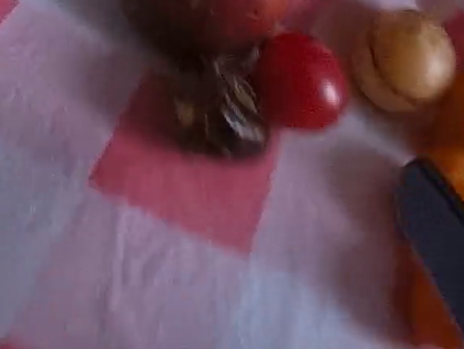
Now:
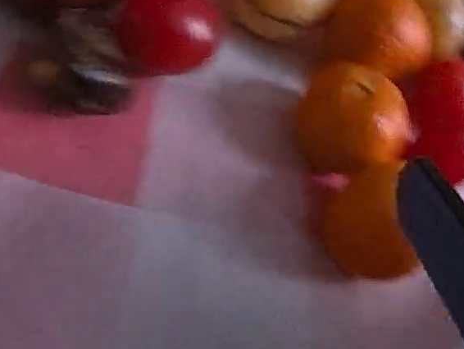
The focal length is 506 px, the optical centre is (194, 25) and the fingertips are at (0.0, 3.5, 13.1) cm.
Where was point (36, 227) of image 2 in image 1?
[150, 262]
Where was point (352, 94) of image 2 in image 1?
[460, 178]
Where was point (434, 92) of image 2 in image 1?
out of view
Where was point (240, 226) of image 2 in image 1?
[336, 286]
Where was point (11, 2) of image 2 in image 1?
[149, 31]
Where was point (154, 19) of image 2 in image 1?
[293, 76]
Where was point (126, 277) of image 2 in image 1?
[226, 322]
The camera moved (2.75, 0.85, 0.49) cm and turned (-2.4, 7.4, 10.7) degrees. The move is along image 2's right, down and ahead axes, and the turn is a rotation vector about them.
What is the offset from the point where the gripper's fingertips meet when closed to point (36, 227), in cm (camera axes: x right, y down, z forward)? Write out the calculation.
In image 1: (150, 262)
Lens distortion: too large to triangulate
Estimated depth ≈ 13.1 cm
Right of the camera ≈ -4.5 cm
Down from the camera ≈ 5.8 cm
From the fingertips = (right, down, depth) − fingertips = (-4.5, 5.8, 13.1) − (0.0, 3.5, 13.1) = (-4.5, 2.3, 0.0) cm
Would closing now pinch that exact spot? no
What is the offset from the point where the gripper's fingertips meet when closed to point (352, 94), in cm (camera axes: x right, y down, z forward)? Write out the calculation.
In image 1: (460, 178)
Lens distortion: too large to triangulate
Estimated depth ≈ 16.3 cm
Right of the camera ≈ 5.3 cm
Down from the camera ≈ 2.3 cm
From the fingertips = (right, down, depth) − fingertips = (5.3, 2.3, 16.3) − (0.0, 3.5, 13.1) = (5.3, -1.2, 3.2) cm
Would closing now pinch that exact spot? no
